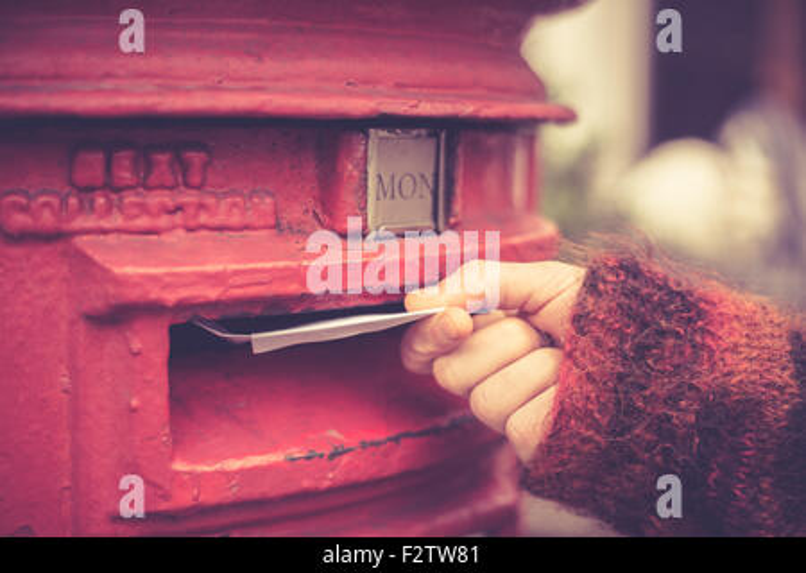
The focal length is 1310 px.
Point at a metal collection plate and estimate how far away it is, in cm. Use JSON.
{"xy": [405, 179], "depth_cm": 69.1}
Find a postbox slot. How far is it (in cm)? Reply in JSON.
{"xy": [294, 398], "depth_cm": 69.9}
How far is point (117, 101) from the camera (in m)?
0.61
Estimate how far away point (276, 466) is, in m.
0.67
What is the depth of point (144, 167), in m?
0.64
